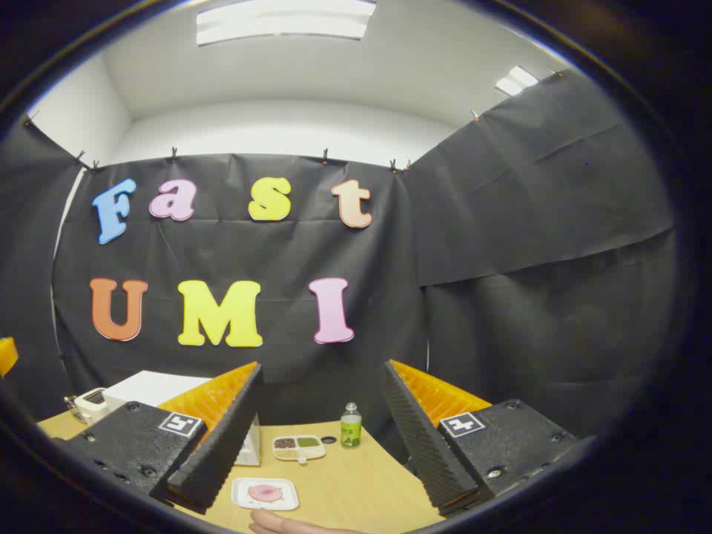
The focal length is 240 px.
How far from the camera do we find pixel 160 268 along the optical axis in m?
0.731

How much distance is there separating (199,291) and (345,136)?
1.363 meters

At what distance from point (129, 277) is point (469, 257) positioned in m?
1.364

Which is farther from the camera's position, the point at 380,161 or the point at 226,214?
the point at 380,161

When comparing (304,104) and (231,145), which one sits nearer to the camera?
(231,145)

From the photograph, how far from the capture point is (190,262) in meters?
0.793

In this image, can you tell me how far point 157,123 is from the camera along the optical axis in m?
0.826

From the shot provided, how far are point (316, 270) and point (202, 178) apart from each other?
2.385 ft

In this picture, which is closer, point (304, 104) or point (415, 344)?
point (415, 344)

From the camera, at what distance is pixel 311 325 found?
2.886 ft

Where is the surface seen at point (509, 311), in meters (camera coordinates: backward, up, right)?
(-0.651, -0.158, 0.512)

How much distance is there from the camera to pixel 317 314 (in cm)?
89.7

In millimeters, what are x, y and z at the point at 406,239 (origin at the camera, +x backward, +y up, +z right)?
(-1087, 142, 239)

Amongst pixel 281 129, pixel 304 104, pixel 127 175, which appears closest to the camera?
pixel 127 175

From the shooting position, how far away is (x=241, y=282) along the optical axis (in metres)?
0.846

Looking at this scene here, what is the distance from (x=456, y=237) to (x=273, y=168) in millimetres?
879

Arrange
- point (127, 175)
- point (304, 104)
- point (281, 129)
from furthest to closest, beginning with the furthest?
point (304, 104), point (281, 129), point (127, 175)

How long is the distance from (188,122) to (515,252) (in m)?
1.790

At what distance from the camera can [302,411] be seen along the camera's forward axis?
2.560 ft

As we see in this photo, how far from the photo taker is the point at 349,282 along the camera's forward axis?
959 millimetres

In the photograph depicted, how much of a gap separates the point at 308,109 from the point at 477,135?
116.2 cm

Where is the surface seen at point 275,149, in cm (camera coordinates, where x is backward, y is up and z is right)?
(-106.3, 71.0, -39.6)

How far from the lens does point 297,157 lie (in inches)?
41.37
